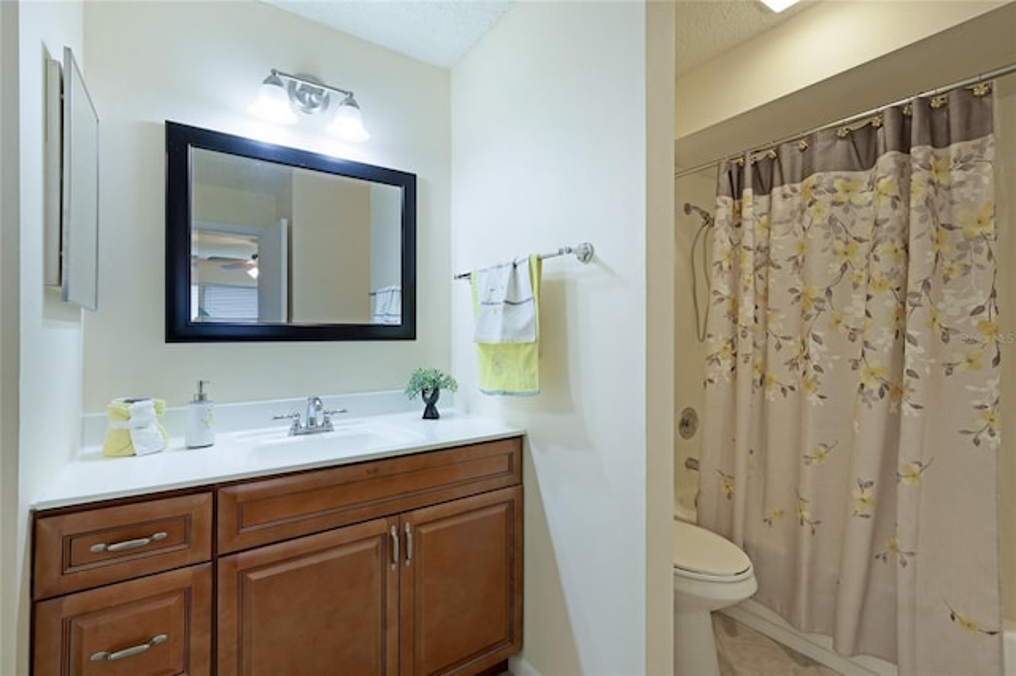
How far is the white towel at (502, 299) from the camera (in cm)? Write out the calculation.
Edge pixels: (506, 262), (506, 343)
True span ≈ 28.1 cm
Span in the image = 343 − 262 = 81 px
Focal length ≈ 470 px
Depth = focal length × true span ÷ span in the image = 470 × 28.1 ÷ 81 = 163.0 cm
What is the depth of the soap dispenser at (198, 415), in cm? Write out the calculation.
Edge pixels: (200, 380), (200, 448)
True span ≈ 21.8 cm
Span in the image = 448 − 380 = 68 px
Depth = focal length × true span ÷ span in the image = 470 × 21.8 ÷ 68 = 150.7 cm
